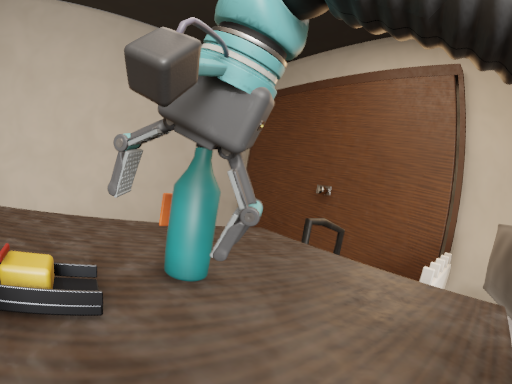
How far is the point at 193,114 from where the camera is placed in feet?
0.53

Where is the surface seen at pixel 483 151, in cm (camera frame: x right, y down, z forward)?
(161.2, -28.7, 128.6)

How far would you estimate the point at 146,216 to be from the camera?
8.965ft

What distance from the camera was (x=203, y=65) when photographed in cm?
11.4

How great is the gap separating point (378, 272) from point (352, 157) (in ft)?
5.60

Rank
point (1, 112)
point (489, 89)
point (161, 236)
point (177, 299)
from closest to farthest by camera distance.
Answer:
point (177, 299) → point (161, 236) → point (489, 89) → point (1, 112)

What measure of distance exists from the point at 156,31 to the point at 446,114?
202.8 cm

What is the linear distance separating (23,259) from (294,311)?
31.2cm

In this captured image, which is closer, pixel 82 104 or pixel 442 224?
pixel 442 224

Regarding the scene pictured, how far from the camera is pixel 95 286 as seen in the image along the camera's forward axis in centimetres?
22.2

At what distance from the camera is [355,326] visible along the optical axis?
0.878 ft

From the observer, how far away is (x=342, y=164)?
2.14 meters

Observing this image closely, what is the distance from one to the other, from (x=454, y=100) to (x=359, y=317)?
189.7cm

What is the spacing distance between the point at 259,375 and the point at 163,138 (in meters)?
2.88

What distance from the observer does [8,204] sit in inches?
67.49

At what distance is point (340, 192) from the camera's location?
2.13m

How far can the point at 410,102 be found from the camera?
1670 mm

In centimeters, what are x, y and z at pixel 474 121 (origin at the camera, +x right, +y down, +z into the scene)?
(160.3, -51.7, 133.9)

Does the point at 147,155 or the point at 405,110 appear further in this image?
the point at 147,155

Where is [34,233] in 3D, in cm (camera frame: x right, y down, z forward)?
(-39.1, 7.3, 32.7)

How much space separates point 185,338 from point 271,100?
8.39 inches

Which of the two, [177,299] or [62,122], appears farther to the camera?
[62,122]

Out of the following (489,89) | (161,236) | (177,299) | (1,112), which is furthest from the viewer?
(1,112)
